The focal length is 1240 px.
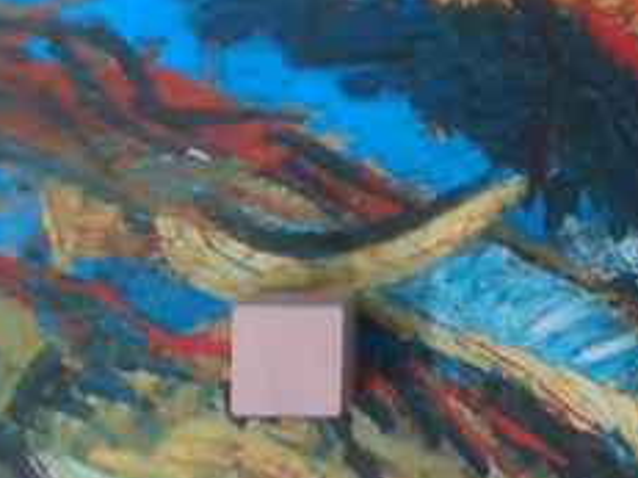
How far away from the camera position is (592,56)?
1.135 ft

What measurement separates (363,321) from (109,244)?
0.076 m

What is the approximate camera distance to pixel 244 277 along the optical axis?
366mm

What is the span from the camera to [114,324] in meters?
0.372

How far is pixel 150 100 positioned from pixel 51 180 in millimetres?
36

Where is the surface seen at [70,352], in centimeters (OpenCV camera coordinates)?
(-7.0, 3.2, 37.5)

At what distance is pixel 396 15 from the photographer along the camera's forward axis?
353 millimetres

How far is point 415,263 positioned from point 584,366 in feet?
0.188

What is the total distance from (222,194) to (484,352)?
3.46 inches

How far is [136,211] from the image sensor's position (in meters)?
0.369

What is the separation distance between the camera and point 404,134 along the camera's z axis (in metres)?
0.356

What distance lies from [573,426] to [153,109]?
0.495 feet

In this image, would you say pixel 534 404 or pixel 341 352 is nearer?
pixel 341 352

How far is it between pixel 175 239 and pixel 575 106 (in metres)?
0.121

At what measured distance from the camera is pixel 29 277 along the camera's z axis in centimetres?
37.4

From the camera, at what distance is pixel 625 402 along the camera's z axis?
0.354 m

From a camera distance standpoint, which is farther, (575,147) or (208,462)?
(208,462)

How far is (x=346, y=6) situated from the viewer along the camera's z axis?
0.354 metres

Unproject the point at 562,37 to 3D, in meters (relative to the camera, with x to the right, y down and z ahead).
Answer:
(0.068, -0.057, 0.347)

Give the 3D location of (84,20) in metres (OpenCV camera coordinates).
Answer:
(-0.065, -0.062, 0.365)

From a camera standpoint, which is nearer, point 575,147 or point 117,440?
point 575,147
